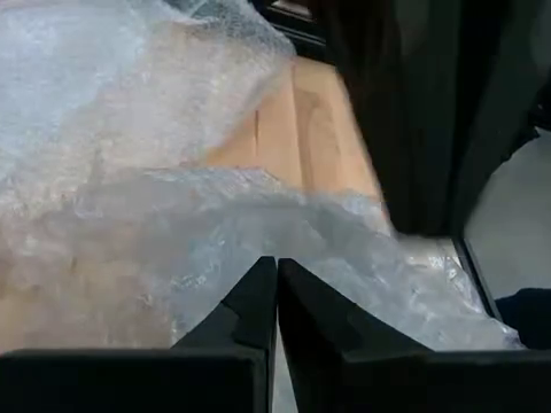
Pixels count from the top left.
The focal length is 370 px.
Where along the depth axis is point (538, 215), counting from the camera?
The camera is 162.2 centimeters from point (538, 215).
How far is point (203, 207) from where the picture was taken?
Estimated at 24.3 centimeters.
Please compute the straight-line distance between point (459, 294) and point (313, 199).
12.3 centimeters
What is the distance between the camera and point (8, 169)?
I'd say 21.8 centimeters.
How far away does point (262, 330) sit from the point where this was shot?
6.3 centimeters, roughly.
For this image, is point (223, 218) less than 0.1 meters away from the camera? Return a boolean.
False
